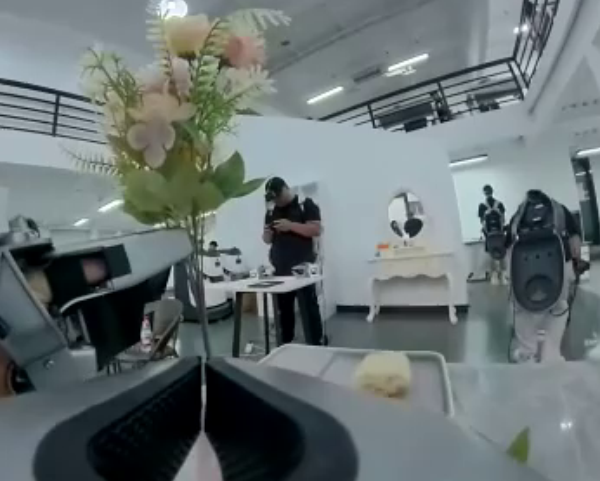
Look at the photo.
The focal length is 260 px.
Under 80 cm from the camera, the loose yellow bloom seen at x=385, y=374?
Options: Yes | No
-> Yes
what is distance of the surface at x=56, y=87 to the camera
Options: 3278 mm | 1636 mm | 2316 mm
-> 2316 mm
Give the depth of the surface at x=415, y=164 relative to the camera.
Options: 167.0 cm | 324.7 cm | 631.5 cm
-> 324.7 cm
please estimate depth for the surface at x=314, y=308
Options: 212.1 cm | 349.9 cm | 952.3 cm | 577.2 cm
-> 212.1 cm
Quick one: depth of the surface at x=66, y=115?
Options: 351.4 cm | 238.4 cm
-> 238.4 cm
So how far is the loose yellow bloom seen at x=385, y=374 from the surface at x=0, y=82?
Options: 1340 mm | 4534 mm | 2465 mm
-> 4534 mm
